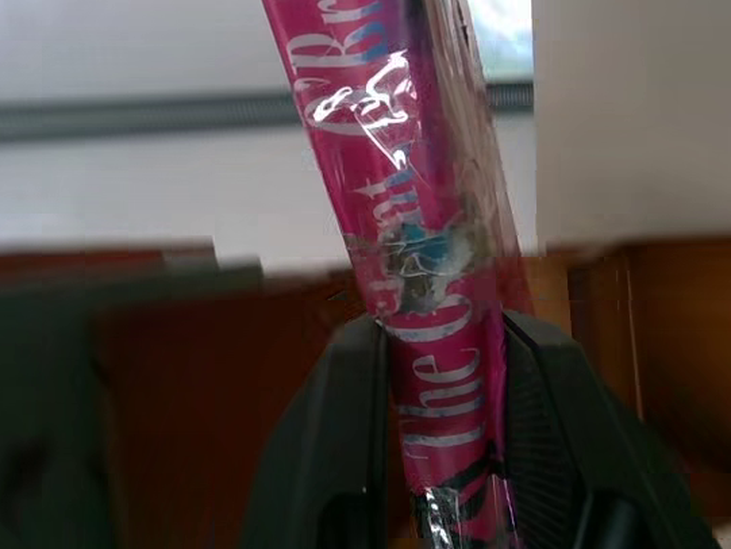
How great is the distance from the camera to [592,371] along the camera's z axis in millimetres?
72

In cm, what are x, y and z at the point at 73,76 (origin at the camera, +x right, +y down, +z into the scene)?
(-33.1, -22.6, 61.4)

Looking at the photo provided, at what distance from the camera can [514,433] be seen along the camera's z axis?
0.08 m

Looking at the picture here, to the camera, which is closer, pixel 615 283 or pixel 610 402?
pixel 610 402

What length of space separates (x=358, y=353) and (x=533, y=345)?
26 millimetres

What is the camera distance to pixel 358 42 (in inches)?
2.84

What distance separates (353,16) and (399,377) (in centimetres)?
5.4

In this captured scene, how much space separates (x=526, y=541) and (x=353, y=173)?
5.9 centimetres

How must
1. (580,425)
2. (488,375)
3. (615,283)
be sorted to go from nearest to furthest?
(580,425)
(488,375)
(615,283)

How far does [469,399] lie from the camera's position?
0.09 meters

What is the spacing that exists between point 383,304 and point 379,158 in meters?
0.02

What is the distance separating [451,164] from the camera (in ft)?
0.26

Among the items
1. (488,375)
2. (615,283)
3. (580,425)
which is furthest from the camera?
(615,283)

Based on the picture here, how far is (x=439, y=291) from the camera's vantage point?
0.265ft

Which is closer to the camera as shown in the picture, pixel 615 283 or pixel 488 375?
pixel 488 375

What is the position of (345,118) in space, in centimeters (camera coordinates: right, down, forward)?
(-0.3, -2.2, 7.5)

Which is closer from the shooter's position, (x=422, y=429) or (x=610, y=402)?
(x=610, y=402)

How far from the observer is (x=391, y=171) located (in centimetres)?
7.7

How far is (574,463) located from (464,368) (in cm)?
2.7

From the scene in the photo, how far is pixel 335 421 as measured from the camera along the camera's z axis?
0.216 ft

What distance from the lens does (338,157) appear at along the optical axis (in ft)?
0.25

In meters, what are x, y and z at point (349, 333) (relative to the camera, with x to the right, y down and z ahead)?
(-0.002, 0.009, 0.084)
